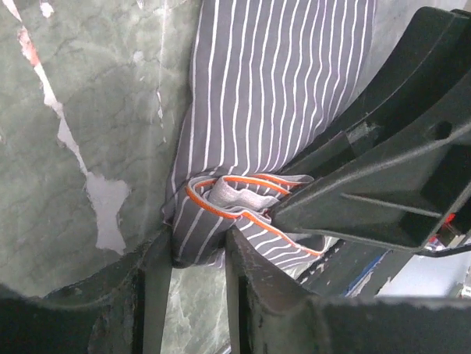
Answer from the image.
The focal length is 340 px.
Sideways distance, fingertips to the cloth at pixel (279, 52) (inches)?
Estimate: 1.4 inches to the right.

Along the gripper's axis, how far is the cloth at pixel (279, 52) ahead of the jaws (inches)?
2.5 inches forward.

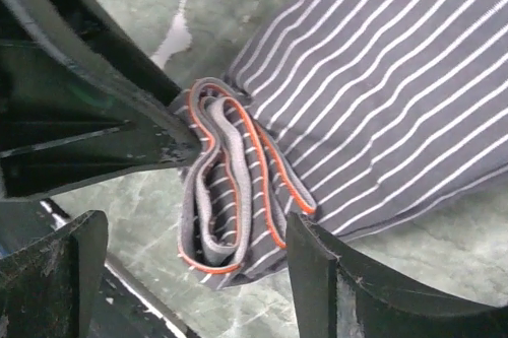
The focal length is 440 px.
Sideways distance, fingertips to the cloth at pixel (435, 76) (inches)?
Estimate: 3.1 inches to the right.

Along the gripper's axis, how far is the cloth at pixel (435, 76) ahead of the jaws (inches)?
1.4 inches forward.

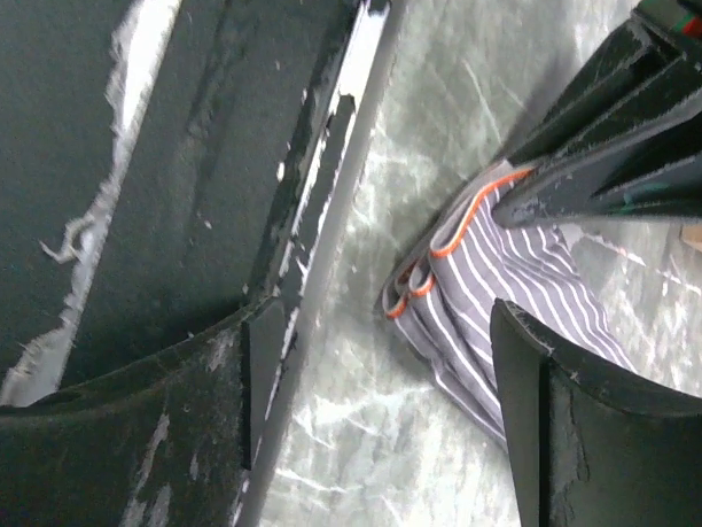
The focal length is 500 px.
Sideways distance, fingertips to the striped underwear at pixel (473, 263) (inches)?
Estimate: 1.1 inches to the right.

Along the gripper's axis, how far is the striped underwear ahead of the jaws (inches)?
0.9 inches forward.

